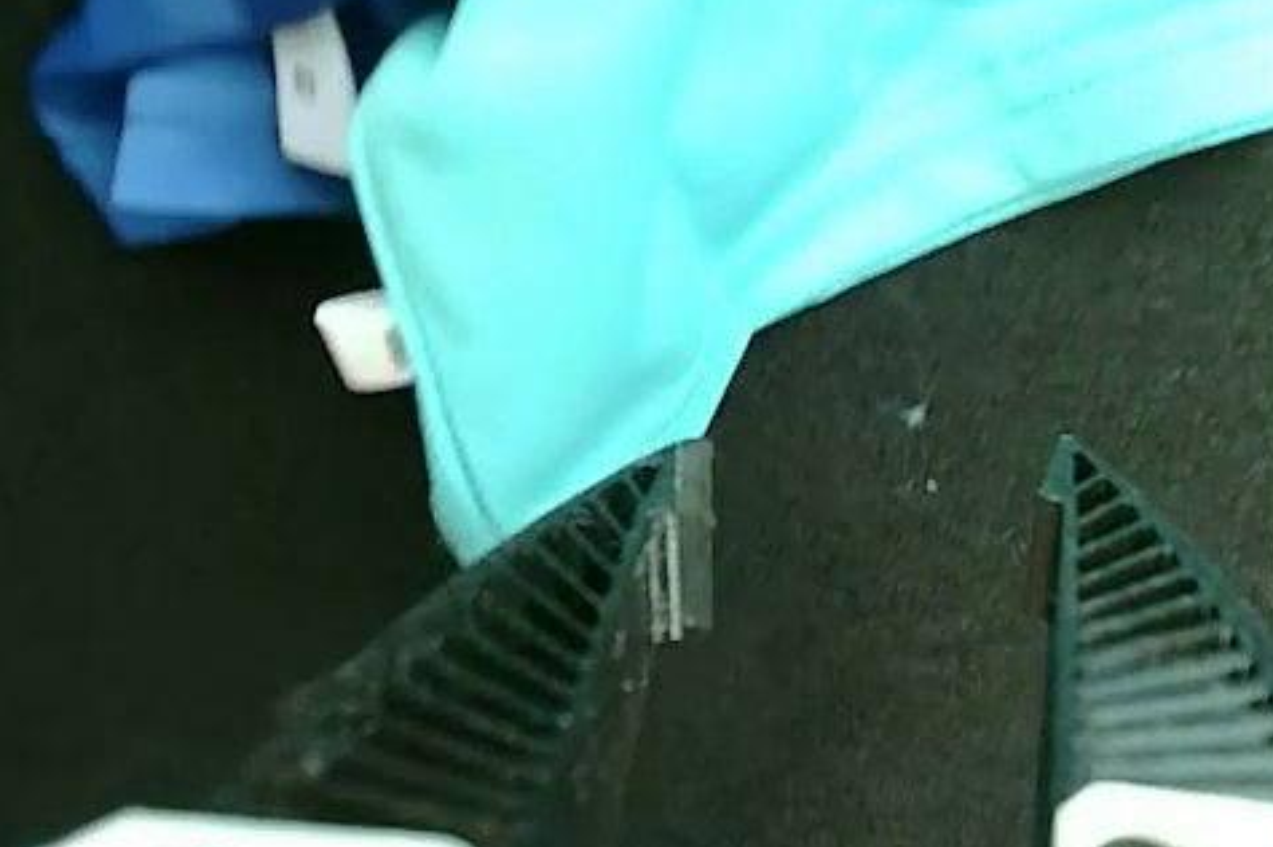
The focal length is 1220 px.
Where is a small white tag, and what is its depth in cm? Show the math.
Location: (312, 65)
Endpoints: (310, 20), (321, 170)
Span in pixels = sqrt((321 - 310)**2 + (170 - 20)**2) = 150 px
True span ~ 1.9 cm
Depth = focal length * true span / span in pixels = 1220 * 1.9 / 150 = 15.5 cm
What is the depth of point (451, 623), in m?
0.10
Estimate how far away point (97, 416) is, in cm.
19.3
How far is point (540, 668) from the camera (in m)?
0.10
